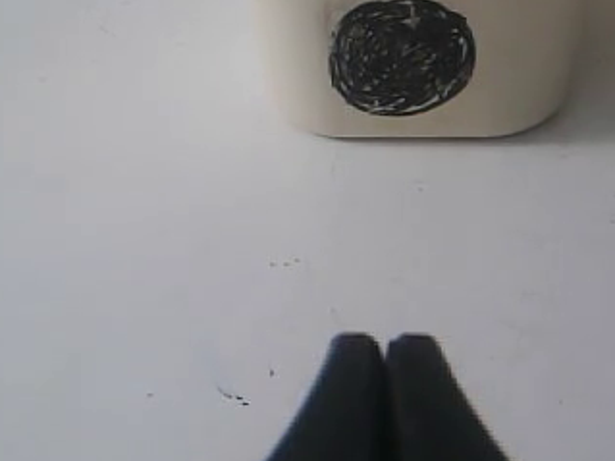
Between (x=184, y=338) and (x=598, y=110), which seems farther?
(x=598, y=110)

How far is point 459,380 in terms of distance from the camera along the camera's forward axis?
0.342m

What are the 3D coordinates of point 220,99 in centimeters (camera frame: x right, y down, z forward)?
(-4.7, -7.1, 51.1)

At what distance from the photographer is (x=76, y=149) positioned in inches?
19.07

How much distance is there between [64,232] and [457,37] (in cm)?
19.5

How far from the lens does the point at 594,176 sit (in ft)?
1.417

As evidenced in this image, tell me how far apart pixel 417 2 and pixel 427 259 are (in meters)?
0.111

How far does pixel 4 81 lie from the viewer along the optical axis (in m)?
0.545

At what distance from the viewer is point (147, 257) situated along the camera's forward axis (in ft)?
1.355

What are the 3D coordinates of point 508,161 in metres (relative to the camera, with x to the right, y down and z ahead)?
(0.096, -0.033, 0.447)

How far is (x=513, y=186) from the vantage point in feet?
1.412

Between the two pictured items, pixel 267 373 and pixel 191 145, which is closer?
pixel 267 373

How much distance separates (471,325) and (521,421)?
0.048 metres

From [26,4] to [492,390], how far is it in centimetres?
42.9

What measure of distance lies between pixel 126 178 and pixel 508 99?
186 mm

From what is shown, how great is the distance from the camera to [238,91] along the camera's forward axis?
0.515 m

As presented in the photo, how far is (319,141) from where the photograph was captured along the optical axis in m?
0.471

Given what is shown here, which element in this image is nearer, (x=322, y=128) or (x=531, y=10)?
(x=531, y=10)

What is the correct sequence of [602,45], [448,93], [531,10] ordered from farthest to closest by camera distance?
[602,45], [448,93], [531,10]

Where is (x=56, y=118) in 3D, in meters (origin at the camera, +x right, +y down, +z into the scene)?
(-0.132, -0.060, 0.509)

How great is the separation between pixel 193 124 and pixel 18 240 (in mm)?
109

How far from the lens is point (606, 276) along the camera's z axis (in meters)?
0.379

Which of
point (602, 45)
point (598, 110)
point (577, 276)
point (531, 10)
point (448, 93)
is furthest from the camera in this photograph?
point (602, 45)
